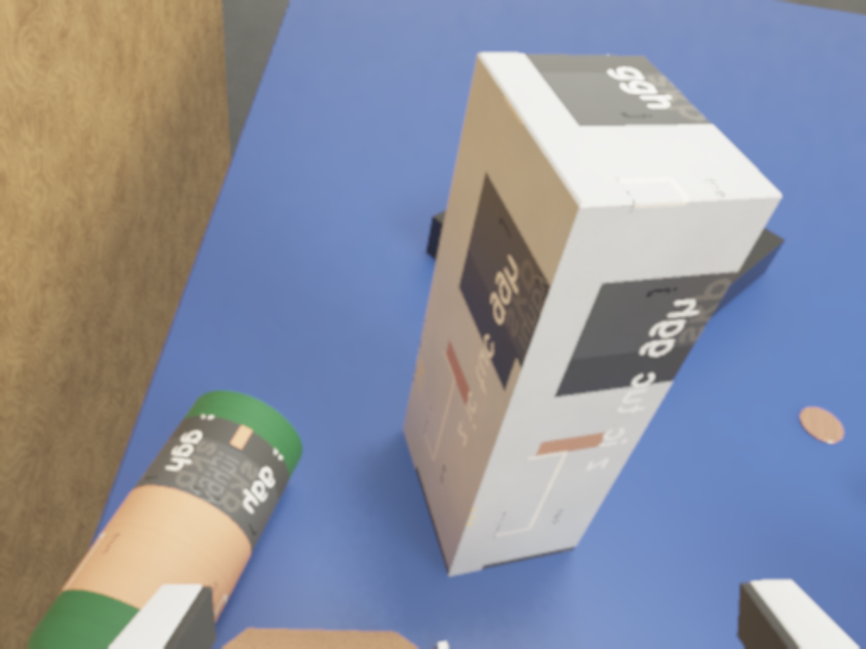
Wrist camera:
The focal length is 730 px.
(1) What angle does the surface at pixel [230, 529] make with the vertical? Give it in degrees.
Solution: 39 deg.
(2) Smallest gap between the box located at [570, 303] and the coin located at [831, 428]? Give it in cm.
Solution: 17 cm.
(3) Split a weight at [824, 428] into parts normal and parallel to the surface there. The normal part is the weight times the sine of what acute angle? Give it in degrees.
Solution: 89 deg.
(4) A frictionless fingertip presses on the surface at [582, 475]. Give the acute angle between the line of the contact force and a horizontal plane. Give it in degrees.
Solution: 0 deg.
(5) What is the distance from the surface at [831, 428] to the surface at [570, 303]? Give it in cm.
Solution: 29 cm.
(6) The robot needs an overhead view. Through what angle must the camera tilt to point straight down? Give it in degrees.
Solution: 46 deg.
